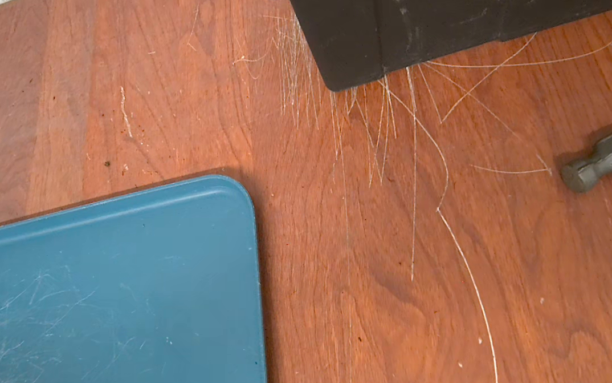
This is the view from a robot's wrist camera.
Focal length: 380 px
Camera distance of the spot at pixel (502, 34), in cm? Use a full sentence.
The distance between the lens and the spot at pixel (502, 34) is 24.7 cm.

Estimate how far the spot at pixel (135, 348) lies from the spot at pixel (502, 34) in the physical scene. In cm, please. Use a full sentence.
From the spot at pixel (502, 34) to the spot at pixel (135, 348) it is 30.9 cm.

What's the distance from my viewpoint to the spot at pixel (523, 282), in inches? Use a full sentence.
The spot at pixel (523, 282) has a depth from the camera of 8.1 in.

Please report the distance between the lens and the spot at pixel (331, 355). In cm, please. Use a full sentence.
The spot at pixel (331, 355) sits 22.2 cm from the camera.

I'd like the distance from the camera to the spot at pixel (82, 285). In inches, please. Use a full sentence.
The spot at pixel (82, 285) is at a depth of 11.4 in.

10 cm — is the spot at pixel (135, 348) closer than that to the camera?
no

